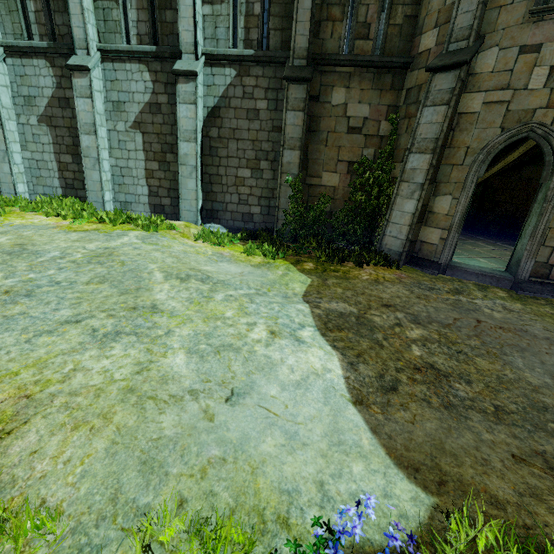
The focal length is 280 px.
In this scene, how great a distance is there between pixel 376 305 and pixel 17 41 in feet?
48.3

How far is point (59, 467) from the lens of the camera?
6.70 feet

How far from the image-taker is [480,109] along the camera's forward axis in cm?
721

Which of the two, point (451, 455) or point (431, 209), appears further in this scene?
point (431, 209)

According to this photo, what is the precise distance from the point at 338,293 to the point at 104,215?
8055 mm

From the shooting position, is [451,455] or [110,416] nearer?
[110,416]

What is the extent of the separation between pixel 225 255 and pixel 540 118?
334 inches

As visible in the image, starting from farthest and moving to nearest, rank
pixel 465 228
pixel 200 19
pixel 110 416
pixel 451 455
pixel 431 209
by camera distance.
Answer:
pixel 465 228 → pixel 200 19 → pixel 431 209 → pixel 451 455 → pixel 110 416

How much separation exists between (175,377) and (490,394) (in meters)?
3.97

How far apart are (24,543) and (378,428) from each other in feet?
9.35

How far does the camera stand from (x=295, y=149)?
929 cm

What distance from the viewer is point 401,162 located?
29.6ft

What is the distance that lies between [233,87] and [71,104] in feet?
20.1

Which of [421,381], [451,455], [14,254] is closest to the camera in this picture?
[451,455]

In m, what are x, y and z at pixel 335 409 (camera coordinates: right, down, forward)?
(0.65, 1.47, 3.07)

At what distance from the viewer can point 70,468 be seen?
80.5 inches

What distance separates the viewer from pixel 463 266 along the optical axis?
8.30 m

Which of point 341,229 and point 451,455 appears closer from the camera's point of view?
point 451,455

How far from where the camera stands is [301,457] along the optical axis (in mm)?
2507

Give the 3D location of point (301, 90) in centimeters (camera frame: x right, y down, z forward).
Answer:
(78, -587, 877)

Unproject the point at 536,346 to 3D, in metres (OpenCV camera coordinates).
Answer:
(4.47, 1.19, 4.81)

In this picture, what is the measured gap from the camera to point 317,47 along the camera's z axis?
8.88 m

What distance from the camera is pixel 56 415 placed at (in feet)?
7.96
